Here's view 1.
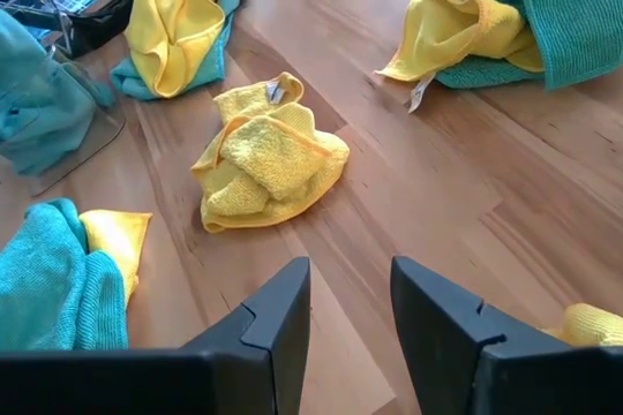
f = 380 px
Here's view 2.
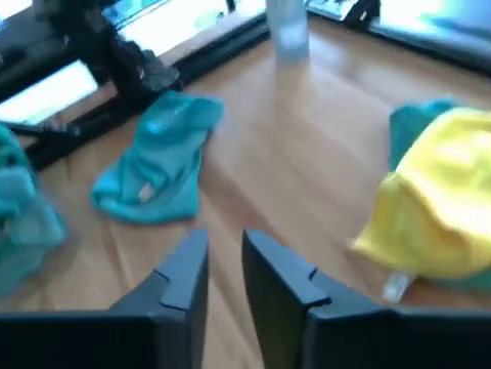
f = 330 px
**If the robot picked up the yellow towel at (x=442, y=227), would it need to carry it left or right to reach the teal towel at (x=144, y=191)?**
left

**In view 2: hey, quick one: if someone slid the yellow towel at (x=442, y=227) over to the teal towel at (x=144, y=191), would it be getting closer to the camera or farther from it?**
farther

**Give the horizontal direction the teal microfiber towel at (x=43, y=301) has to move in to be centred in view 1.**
right

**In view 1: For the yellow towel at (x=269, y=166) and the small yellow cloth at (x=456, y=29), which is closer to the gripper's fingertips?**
the yellow towel

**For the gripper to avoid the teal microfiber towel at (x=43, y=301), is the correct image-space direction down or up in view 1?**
up

